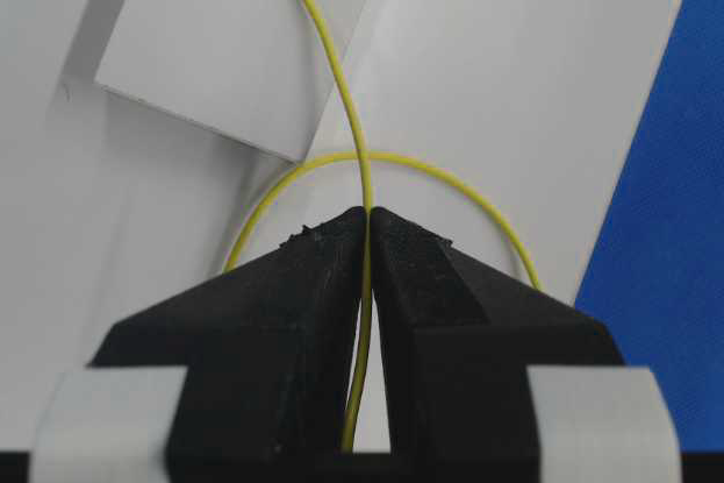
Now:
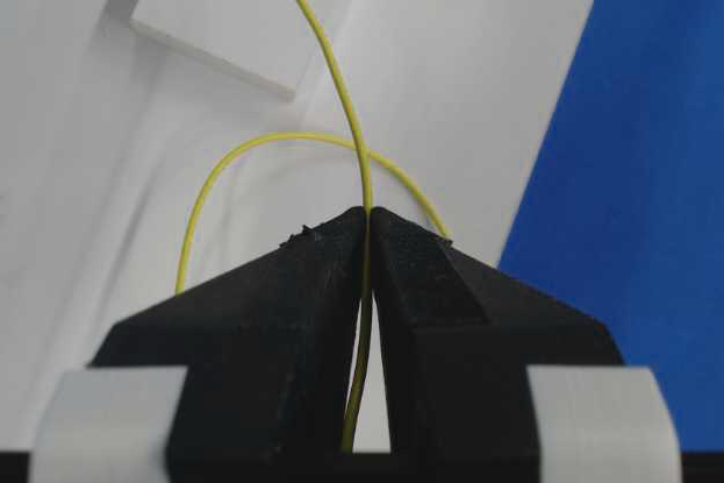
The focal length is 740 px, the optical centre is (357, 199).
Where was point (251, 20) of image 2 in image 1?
[243, 74]
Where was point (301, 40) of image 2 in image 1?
[307, 95]
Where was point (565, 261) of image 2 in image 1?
[640, 329]
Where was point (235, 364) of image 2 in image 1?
on the gripper
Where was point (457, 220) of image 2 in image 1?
hidden
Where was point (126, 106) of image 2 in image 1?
[99, 183]
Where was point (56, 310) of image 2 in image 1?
[33, 431]
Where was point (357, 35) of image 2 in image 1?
[379, 73]
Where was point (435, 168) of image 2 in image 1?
[480, 231]
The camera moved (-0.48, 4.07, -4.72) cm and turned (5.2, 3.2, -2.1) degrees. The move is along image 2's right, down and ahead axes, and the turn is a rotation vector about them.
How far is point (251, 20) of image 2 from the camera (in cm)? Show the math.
Match in image 1: (243, 74)
Lens distortion: small
With the camera's turn undone = (243, 74) rotated by (-5.2, -3.2, 2.1) degrees = (205, 136)
Disparity in y = 136 - 20 = 116 px
Pixels from centre = 136 - 199 = -63 px
Depth = (focal length * move down - pixels from centre * move ahead) / disparity = (740 * 4.07 - (-63) * (-4.72)) / 116 = (3011.8 - 297.36) / 116 = 2714.44 / 116 = 23.4 cm
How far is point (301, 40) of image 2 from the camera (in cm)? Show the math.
Match in image 1: (307, 95)
Lens distortion: small
With the camera's turn undone = (307, 95) rotated by (-5.2, -3.2, 2.1) degrees = (268, 160)
Disparity in y = 160 - 40 = 120 px
Pixels from centre = 160 - 199 = -39 px
Depth = (focal length * move down - pixels from centre * move ahead) / disparity = (740 * 4.07 - (-39) * (-4.72)) / 120 = (3011.8 - 184.08) / 120 = 2827.72 / 120 = 23.6 cm
